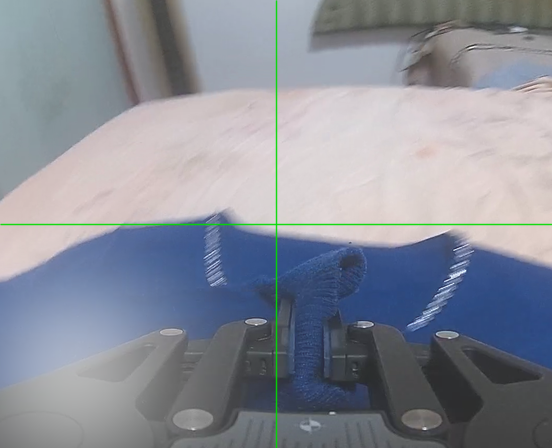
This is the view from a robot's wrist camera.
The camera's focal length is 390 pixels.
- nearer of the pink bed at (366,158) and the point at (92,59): The pink bed at (366,158)
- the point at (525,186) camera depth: 11 in
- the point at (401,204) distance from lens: 12 in
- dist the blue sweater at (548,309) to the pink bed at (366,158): 9 in
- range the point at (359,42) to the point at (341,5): 6 in
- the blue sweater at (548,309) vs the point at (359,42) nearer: The blue sweater at (548,309)
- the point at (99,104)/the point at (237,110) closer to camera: The point at (237,110)
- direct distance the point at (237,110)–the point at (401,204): 14 in
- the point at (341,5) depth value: 44 in
